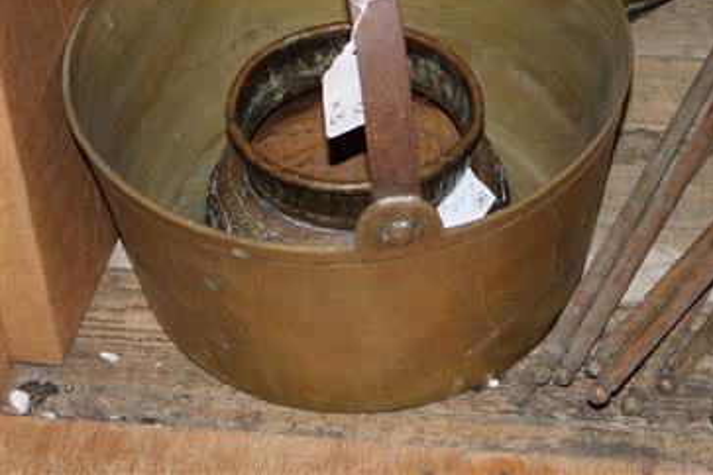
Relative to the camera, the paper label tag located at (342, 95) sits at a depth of 1.53 metres.
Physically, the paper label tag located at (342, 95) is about 0.05 metres in length.
